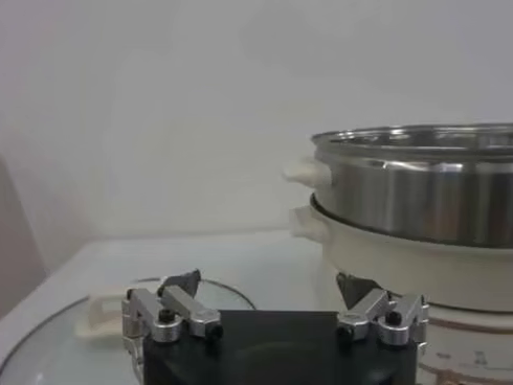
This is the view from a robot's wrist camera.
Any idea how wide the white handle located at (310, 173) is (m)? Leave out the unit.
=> 0.048
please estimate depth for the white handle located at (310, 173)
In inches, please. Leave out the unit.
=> 13.5
